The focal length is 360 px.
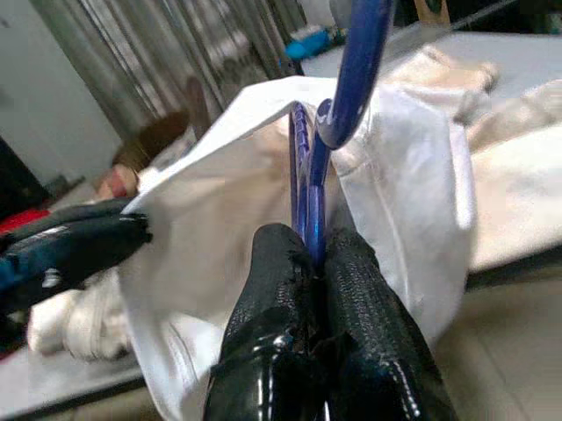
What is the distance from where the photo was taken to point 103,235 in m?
0.170

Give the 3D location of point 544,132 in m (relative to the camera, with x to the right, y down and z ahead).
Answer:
(0.185, -0.054, 0.248)

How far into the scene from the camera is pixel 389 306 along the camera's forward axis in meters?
0.062

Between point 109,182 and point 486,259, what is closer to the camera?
point 486,259

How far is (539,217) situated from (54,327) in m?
0.382

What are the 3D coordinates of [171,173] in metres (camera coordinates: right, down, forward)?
(-0.055, -0.018, 0.177)

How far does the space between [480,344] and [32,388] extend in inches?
36.94

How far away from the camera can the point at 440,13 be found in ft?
2.774

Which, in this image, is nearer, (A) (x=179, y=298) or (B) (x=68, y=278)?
(B) (x=68, y=278)

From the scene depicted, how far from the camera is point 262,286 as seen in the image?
2.63 inches

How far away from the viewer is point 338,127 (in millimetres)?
65

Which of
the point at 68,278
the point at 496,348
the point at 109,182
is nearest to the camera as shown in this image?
the point at 68,278

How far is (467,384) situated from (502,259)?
797mm

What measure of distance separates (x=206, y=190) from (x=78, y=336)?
0.210m

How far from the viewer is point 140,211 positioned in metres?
0.184

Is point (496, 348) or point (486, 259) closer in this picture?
point (486, 259)

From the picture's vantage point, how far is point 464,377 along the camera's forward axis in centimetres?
85.1

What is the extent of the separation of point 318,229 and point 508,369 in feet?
3.183

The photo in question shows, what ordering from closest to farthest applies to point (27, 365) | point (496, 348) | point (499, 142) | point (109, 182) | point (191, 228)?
point (191, 228) → point (499, 142) → point (27, 365) → point (109, 182) → point (496, 348)

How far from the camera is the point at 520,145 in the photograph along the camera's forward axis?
25.1 centimetres

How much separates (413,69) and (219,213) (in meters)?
0.474

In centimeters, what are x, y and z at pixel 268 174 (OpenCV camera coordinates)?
(-0.7, -1.9, 19.3)

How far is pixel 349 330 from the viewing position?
0.198 ft
